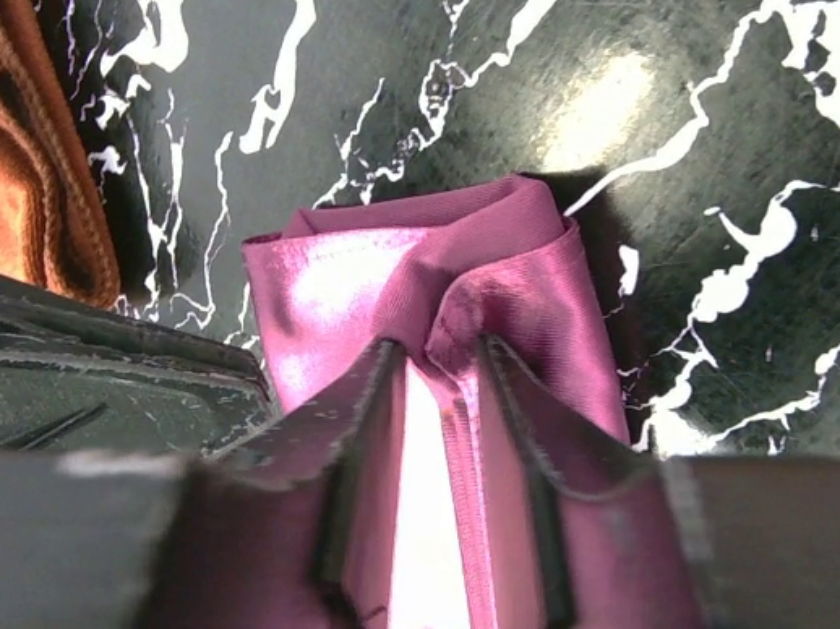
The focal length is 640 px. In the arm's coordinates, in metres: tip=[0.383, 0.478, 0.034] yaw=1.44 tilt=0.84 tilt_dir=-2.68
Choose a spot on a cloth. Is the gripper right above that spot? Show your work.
Cloth: at (7, 190)
Going straight down, the gripper lands at: (436, 345)
Gap right in the image ~ -0.180 m
Gap up in the image ~ 0.030 m
Image right, in the arm's axes = (cos(yaw), sin(yaw)) = (cos(1.44), sin(1.44)) = (0.130, 0.991)
Image up, in the arm's axes = (-sin(yaw), cos(yaw)) = (-0.991, 0.130)
Move = gap right * image right + gap up * image up = -0.180 * (0.130, 0.991) + 0.030 * (-0.991, 0.130) = (-0.053, -0.174) m
Goal = tip + move = (0.383, 0.478) + (-0.053, -0.174) = (0.330, 0.304) m
Distance to move = sqrt((-0.053)**2 + (-0.174)**2) = 0.182 m
Lined up (within 0.02 m)? 0.182 >= 0.02, so no
